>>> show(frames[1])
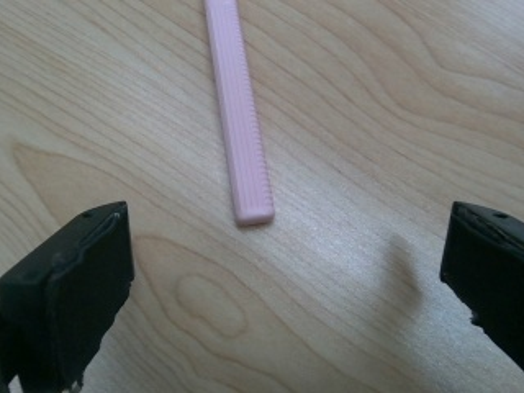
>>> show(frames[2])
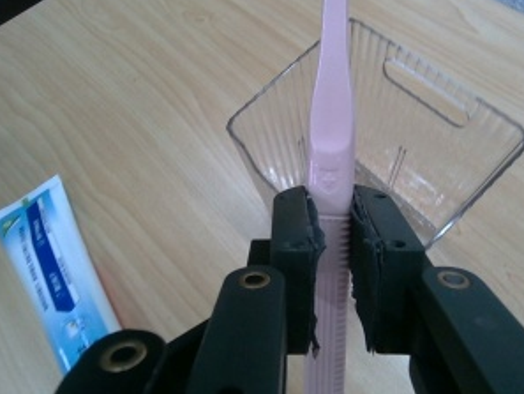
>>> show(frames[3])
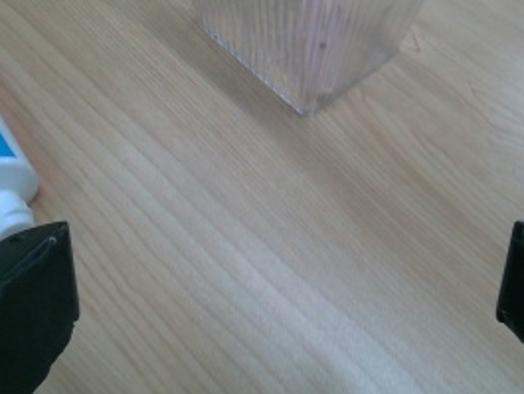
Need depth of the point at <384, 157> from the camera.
Approx. 22.2 centimeters

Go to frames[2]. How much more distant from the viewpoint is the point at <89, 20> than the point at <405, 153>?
Approx. 17.3 centimeters

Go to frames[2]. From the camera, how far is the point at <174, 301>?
Approx. 26.5 centimeters

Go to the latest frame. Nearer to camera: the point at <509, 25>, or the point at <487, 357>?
The point at <487, 357>

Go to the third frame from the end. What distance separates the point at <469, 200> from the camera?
Approx. 12.0 centimeters

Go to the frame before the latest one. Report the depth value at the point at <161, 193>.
Approx. 30.5 centimeters

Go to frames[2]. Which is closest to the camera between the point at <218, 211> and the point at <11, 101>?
The point at <218, 211>

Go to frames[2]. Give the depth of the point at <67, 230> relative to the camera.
Approx. 28.3 centimeters

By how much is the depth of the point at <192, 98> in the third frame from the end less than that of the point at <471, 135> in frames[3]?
10.1 centimeters

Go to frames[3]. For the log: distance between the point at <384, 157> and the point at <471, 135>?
Approx. 5.1 centimeters

